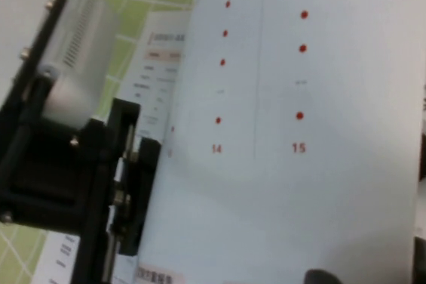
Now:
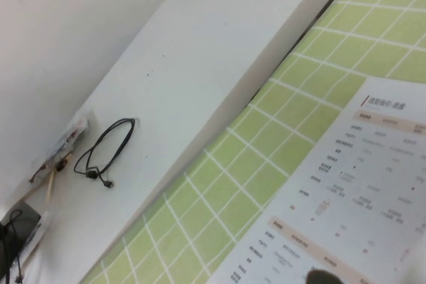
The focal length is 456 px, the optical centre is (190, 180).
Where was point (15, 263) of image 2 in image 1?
out of view
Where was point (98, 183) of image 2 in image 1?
out of view
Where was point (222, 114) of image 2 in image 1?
hidden
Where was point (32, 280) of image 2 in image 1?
out of view
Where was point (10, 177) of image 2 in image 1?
out of view
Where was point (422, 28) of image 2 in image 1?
out of view
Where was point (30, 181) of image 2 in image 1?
out of view
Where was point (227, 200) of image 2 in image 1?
hidden
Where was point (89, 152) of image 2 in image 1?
out of view
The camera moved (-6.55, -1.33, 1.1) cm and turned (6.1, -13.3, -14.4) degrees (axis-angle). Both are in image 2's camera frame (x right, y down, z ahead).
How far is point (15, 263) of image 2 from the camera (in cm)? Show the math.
Same point in image 1: out of view, so can't triangulate
Depth by eye ≈ 83.7 cm
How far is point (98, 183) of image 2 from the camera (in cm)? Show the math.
Same point in image 1: out of view, so can't triangulate
Depth by eye ≈ 77.5 cm
